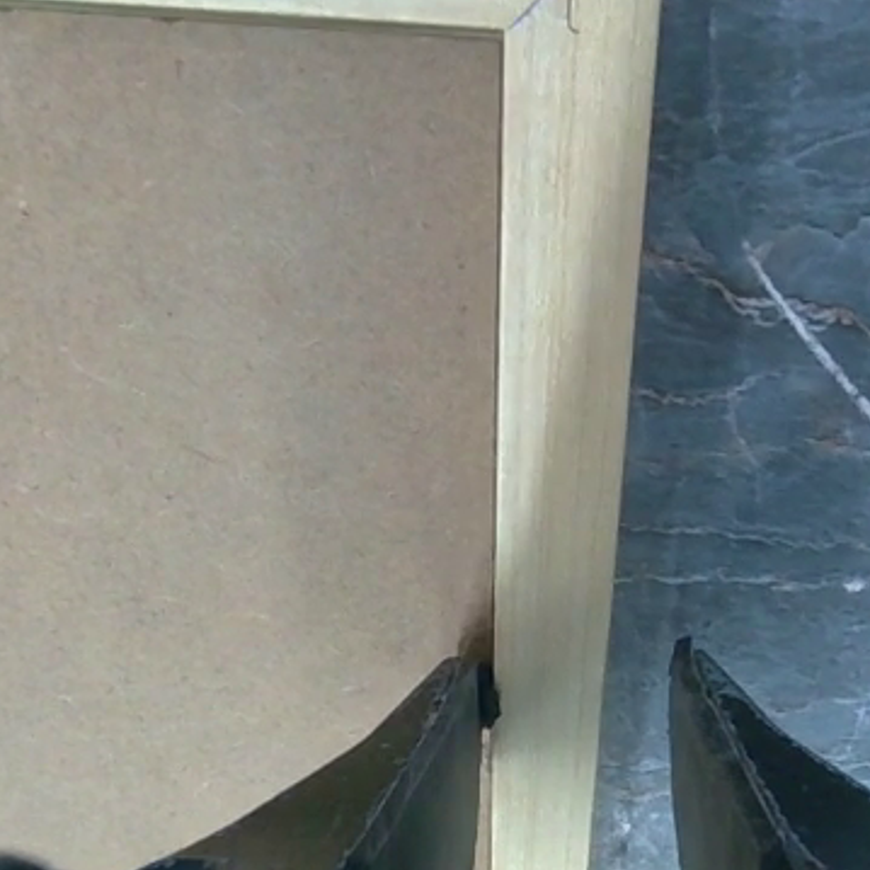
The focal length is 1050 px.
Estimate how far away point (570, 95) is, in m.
0.117
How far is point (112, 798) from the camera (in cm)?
17.4
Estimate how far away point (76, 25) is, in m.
0.119
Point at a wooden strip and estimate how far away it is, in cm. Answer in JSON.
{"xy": [580, 71], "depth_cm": 11.6}
